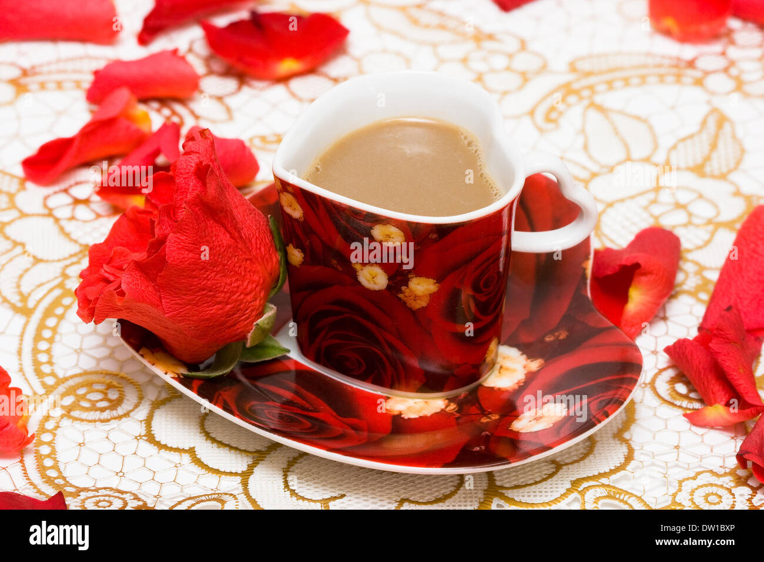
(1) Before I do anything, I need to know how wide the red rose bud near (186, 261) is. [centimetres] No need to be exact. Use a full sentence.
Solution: The real-world width of the red rose bud near (186, 261) is close to 5 centimetres.
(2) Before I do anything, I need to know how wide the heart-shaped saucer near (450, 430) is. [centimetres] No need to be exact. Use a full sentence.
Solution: The real-world width of the heart-shaped saucer near (450, 430) is close to 14 centimetres.
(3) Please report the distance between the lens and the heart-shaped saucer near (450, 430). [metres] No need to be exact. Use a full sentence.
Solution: The z-distance from the camera to the heart-shaped saucer near (450, 430) is 0.37 metres.
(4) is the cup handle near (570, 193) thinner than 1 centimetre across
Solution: Nope
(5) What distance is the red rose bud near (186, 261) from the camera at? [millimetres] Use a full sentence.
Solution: The red rose bud near (186, 261) lies at roughly 347 millimetres from the camera.
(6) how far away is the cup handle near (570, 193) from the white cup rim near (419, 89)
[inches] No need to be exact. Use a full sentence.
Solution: Between the white cup rim near (419, 89) and the cup handle near (570, 193), the distance is 2 inches.
